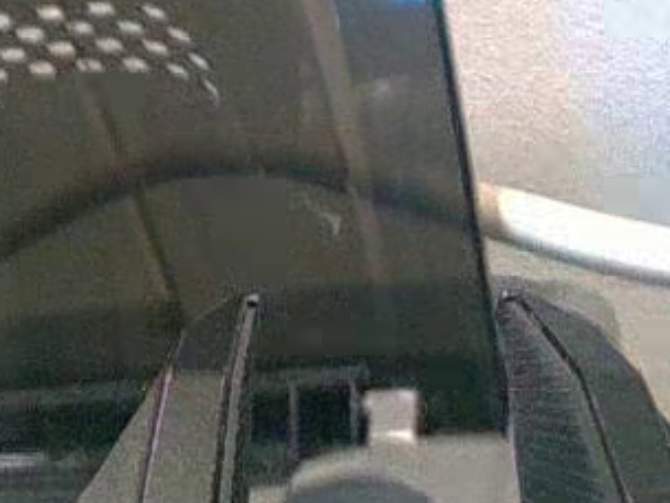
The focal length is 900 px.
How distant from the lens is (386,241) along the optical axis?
0.886 ft

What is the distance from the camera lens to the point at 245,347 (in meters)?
0.10

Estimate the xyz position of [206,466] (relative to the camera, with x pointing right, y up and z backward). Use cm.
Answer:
(-1.2, -2.0, -8.2)

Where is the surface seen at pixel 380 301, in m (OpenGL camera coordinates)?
(0.014, -0.015, -0.275)

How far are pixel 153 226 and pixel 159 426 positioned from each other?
0.817ft

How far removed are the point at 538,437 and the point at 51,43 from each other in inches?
9.92

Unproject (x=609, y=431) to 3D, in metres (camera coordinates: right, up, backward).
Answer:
(0.025, -0.016, -0.083)

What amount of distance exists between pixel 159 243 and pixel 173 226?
1.2 cm

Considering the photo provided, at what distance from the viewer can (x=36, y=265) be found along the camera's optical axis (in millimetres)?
342

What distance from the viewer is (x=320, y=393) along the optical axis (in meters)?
0.27

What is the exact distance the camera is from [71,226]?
1.093ft

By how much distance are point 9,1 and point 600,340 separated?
260 mm

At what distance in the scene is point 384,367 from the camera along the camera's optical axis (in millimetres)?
279

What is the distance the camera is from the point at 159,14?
279 mm

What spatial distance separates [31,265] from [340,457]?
15.5 centimetres

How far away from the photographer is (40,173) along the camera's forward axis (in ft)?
1.08

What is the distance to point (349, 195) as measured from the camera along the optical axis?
0.27 metres
